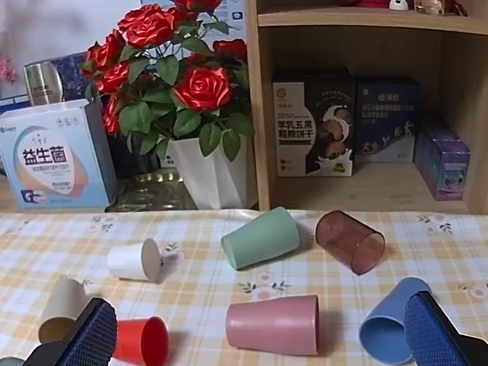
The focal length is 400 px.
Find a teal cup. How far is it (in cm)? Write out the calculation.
Position in the image: (272, 234)
Edge pixels: (227, 258), (295, 223)
Size in pixels = sqrt((295 - 227)^2 + (258 - 223)^2) = 76 px
True size ≈ 11.3 cm
Distance = focal length * true size / size in pixels = 400 * 11.3 / 76 = 59.5 cm
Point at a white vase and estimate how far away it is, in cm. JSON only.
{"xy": [218, 185], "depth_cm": 70.3}
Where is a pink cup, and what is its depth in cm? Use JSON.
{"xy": [286, 324], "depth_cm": 42.2}
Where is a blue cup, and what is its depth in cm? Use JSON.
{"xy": [383, 336], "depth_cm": 44.8}
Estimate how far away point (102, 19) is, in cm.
90.7
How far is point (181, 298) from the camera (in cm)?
54.6
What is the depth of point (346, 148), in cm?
85.0
